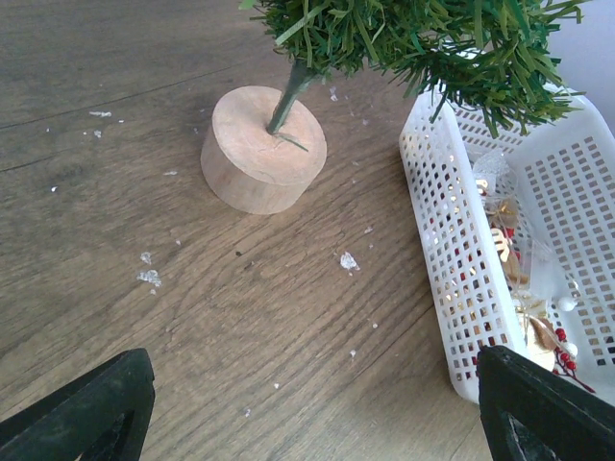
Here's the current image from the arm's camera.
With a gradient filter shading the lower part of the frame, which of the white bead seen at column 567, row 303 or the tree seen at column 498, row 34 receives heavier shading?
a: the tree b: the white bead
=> b
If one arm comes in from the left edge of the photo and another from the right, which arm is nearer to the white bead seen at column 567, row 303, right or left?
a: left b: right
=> b
